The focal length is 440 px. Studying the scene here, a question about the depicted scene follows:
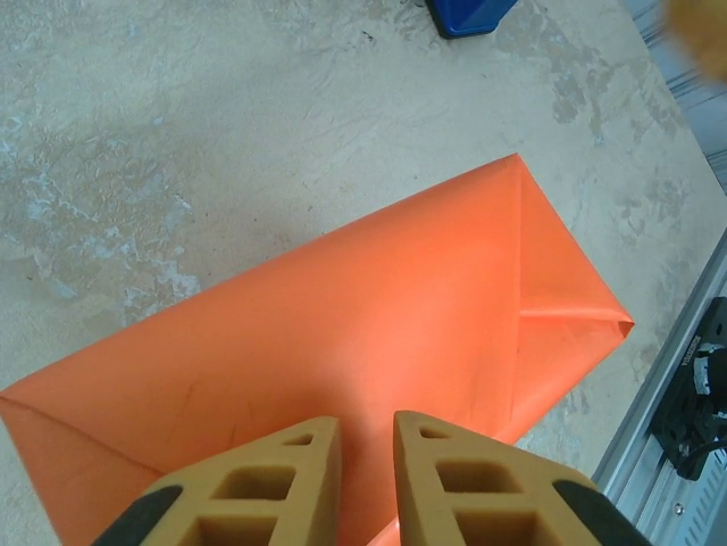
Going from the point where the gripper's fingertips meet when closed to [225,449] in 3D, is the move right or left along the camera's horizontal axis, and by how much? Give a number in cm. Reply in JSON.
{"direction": "left", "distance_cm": 2.6}

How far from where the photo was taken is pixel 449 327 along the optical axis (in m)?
0.108

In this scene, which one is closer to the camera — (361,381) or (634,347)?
(361,381)

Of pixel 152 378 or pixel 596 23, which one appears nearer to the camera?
pixel 152 378

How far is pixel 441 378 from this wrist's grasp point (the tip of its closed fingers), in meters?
0.023

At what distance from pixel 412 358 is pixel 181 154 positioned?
19.4cm

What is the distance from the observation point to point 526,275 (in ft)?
0.403

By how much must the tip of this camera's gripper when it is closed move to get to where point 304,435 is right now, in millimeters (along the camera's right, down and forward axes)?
(-11, -4, -13)

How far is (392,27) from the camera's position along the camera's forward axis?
327mm

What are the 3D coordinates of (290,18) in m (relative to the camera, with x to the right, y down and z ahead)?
(-0.045, -0.163, 0.286)

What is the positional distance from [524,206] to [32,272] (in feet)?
0.690

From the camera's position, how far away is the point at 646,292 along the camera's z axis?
1.397 ft

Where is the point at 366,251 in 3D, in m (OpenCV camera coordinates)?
(0.002, -0.004, 0.109)

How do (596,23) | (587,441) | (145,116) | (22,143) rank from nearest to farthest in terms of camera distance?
(22,143)
(145,116)
(587,441)
(596,23)

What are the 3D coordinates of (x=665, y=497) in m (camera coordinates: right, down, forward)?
(0.269, 0.199, 0.384)

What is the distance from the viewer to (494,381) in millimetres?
111

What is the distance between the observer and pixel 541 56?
1.339 ft

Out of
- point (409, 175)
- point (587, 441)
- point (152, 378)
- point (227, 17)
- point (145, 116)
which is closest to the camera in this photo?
point (152, 378)

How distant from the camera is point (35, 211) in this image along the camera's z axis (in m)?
0.204

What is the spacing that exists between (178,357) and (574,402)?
0.350 m

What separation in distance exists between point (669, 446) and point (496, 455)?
0.426 m

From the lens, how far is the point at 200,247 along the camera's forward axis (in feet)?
0.776

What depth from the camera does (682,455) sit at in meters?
0.392

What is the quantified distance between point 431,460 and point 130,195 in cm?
21.2

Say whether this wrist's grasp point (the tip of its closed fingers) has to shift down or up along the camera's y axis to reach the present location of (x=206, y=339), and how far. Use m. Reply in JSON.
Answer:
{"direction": "up", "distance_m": 0.020}

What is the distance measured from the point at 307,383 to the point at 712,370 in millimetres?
467

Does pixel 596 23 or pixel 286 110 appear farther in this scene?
pixel 596 23
